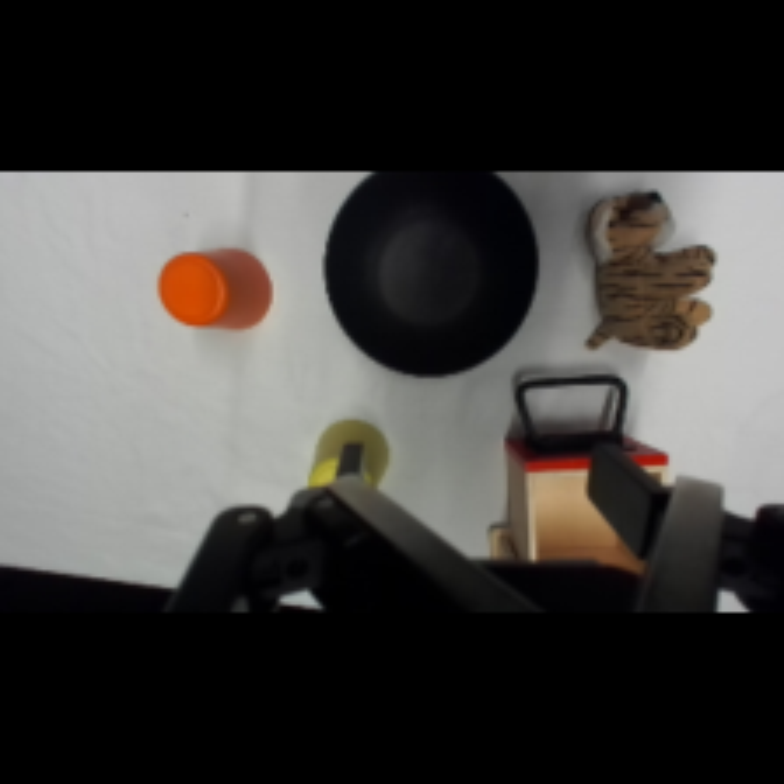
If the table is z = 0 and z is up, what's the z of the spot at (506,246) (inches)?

1.1

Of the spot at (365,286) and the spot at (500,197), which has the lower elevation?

spot at (365,286)

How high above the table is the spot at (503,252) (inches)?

0.9

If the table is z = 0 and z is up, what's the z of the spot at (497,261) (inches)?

0.7

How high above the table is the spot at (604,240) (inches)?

1.2

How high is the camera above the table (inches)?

16.8

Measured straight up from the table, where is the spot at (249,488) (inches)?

0.0

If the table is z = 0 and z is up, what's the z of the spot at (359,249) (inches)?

0.9

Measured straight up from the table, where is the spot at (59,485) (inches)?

0.0

